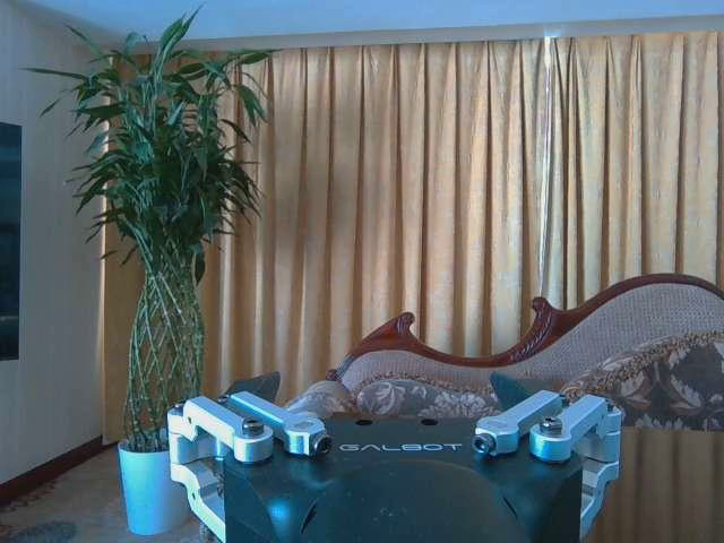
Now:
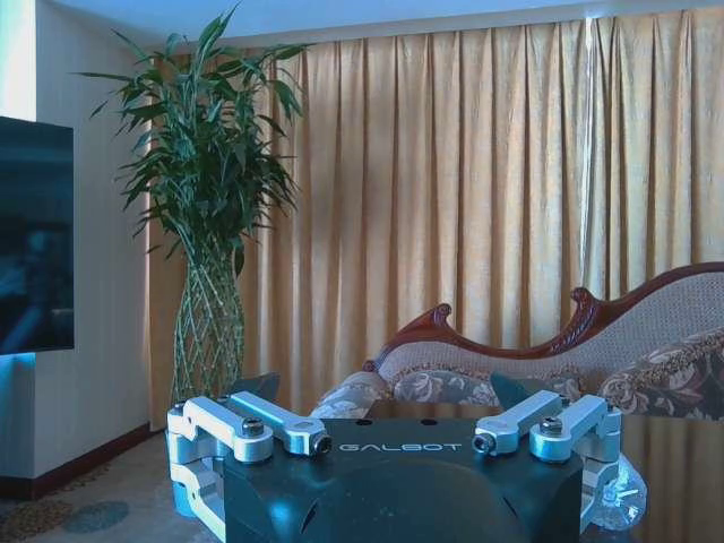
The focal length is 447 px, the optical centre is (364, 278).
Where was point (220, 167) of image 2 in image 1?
[180, 172]
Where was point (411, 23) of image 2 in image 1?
[377, 33]
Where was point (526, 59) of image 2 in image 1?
[489, 74]
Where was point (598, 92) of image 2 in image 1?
[557, 108]
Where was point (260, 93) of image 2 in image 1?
[224, 97]
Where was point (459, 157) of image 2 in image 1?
[424, 168]
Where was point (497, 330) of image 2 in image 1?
[459, 339]
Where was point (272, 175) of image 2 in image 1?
[235, 181]
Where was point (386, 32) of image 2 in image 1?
[353, 41]
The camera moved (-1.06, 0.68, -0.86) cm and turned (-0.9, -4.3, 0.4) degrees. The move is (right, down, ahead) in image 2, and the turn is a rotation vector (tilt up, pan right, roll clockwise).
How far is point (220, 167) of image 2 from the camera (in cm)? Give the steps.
In image 1: (180, 172)
Lens distortion: small
Corrected for the turn = (180, 172) rotated by (0.9, 4.3, -0.4) degrees = (217, 169)
Parallax in x = 217 - 220 = -3 px, too small to triangulate
Depth ≈ 185.4 cm
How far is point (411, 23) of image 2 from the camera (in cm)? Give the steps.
In image 1: (377, 33)
Lens distortion: small
Corrected for the turn = (377, 33) rotated by (0.9, 4.3, -0.4) degrees = (409, 22)
Parallax in x = 409 - 411 = -2 px, too small to triangulate
Depth ≈ 231.4 cm
